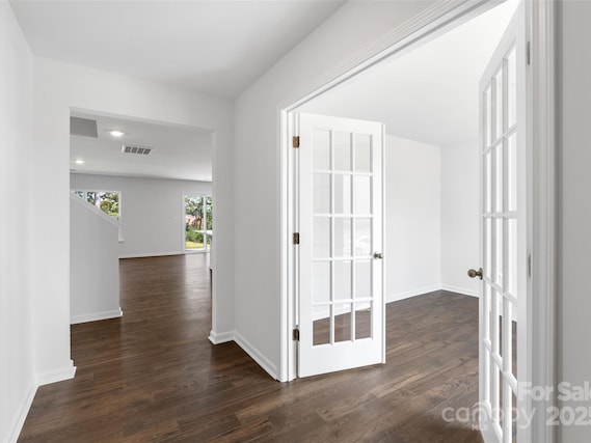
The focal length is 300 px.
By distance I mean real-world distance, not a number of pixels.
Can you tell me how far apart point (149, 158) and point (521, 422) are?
6.86 m

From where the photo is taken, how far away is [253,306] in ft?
8.99

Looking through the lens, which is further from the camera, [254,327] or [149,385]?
[254,327]

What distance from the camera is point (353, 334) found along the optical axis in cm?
253

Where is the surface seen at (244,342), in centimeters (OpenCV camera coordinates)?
(-48, 115, 288)

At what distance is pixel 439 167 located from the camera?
5205 mm

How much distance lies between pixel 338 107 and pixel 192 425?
126 inches

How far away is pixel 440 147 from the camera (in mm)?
5190

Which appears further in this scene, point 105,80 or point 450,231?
point 450,231

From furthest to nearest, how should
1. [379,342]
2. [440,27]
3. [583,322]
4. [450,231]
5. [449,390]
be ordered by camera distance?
[450,231] → [379,342] → [449,390] → [440,27] → [583,322]

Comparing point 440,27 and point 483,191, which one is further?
point 483,191

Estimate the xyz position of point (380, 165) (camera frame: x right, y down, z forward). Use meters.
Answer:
(0.72, -0.48, 2.60)

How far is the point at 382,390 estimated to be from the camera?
2193 millimetres

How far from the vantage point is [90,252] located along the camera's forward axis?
11.9ft

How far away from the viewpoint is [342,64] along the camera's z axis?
5.72 feet

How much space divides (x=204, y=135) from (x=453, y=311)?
14.2 ft

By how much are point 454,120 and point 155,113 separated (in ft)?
11.6

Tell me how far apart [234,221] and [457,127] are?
3.29 metres

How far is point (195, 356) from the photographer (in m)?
2.73

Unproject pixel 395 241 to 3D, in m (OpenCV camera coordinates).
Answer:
(1.51, 0.30, 4.64)

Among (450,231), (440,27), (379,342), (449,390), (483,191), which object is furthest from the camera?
(450,231)

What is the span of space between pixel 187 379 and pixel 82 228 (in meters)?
2.38

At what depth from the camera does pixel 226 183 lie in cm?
308
